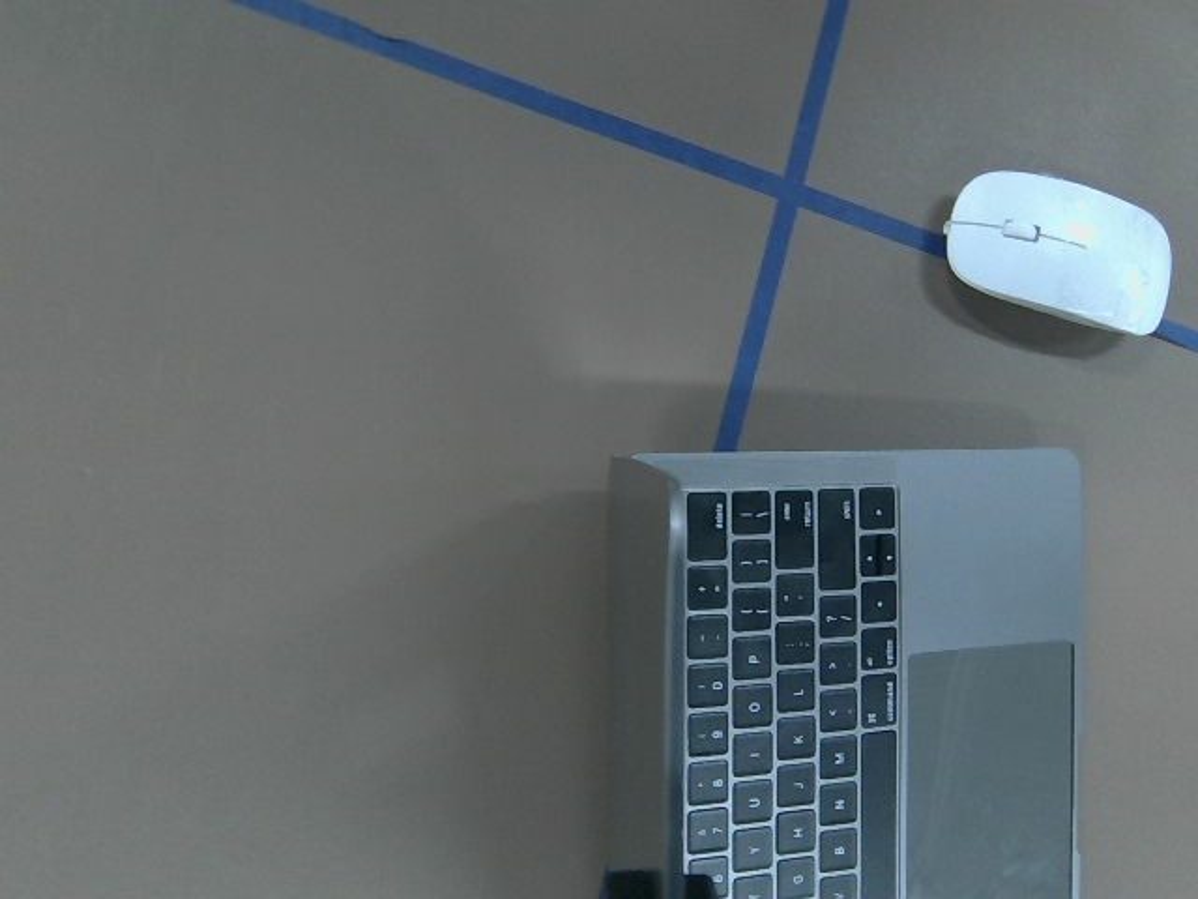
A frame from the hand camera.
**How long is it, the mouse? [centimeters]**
10.3 centimetres

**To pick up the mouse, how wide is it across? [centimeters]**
5.9 centimetres

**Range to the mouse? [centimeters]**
37.5 centimetres

